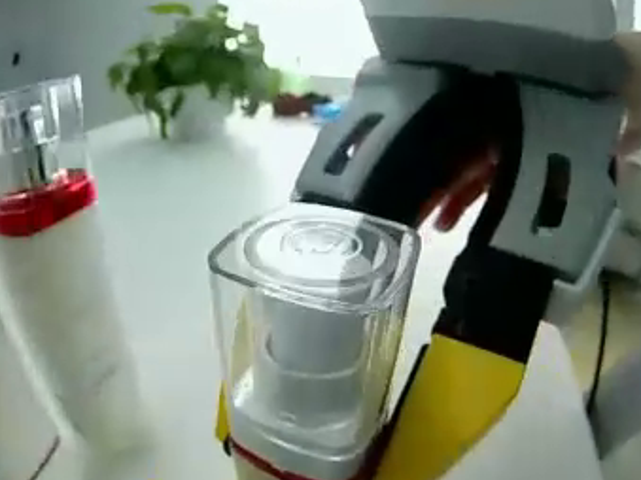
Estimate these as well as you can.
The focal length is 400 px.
The range from the camera to the pump bottle at column 305, row 386 is 0.066 m.
The range from the camera to the surface at column 466, row 439 is 0.069 m.
The range from the camera to the surface at column 509, row 150 is 0.099 m.
The range from the camera to the surface at column 127, row 78 is 0.791 m.
The range from the camera to the surface at column 362, row 125 is 0.119 m.
The range from the camera to the surface at column 106, row 61 is 2.296 m.
The surface at column 271, row 469 is at a depth of 0.071 m.
